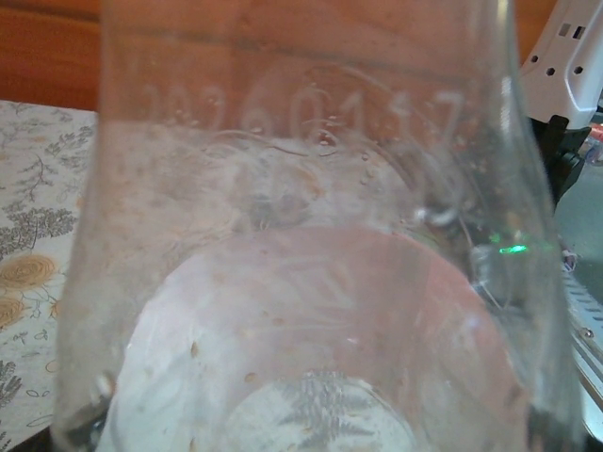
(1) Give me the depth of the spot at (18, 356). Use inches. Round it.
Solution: 9
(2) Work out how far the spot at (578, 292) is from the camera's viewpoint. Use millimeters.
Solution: 373
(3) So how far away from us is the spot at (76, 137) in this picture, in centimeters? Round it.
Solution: 48
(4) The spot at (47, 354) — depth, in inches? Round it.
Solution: 9
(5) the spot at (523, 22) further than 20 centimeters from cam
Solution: yes
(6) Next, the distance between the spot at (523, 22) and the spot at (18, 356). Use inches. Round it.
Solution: 29
